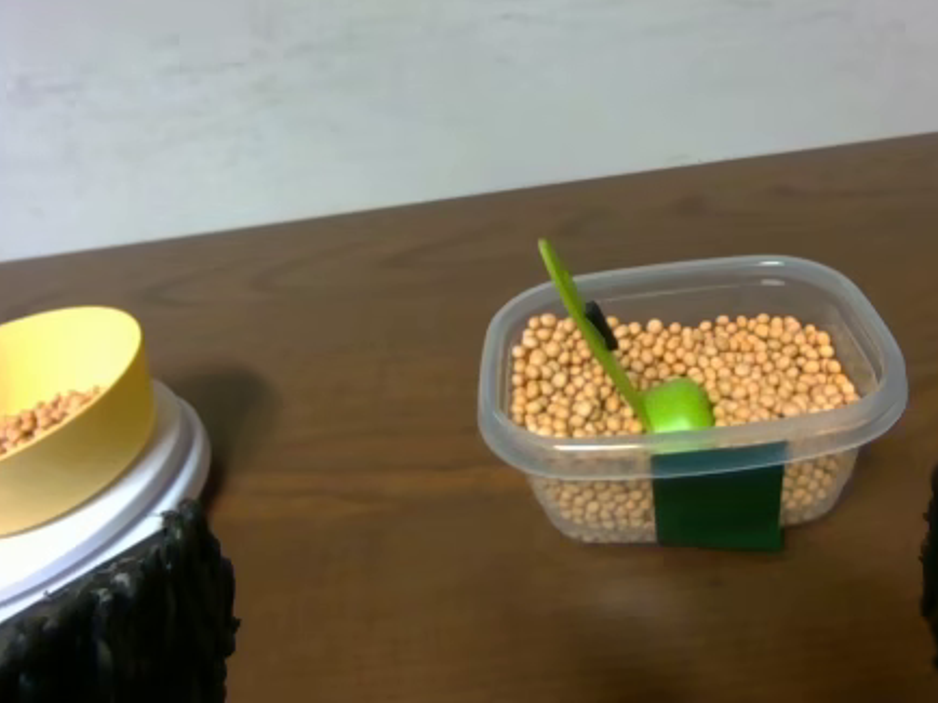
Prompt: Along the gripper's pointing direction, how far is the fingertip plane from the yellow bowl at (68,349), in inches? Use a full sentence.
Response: Ignoring sideways offset, the yellow bowl at (68,349) is ahead of the fingertips along the approach axis by 9.4 in.

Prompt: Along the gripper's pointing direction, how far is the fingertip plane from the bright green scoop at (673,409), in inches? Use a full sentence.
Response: Ignoring sideways offset, the bright green scoop at (673,409) is ahead of the fingertips along the approach axis by 6.3 in.

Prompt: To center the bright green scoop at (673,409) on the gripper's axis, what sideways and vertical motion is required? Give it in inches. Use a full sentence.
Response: To center the bright green scoop at (673,409) on the tool axis, the gripper moves 1.8 in right and 3.1 in down.

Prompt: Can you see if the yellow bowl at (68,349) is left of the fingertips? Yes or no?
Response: Yes.

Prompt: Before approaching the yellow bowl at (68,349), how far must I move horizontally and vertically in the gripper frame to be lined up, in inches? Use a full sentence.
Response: To line the gripper up with the yellow bowl at (68,349) in its own frame, it should move 9.7 in left and 3.7 in down.

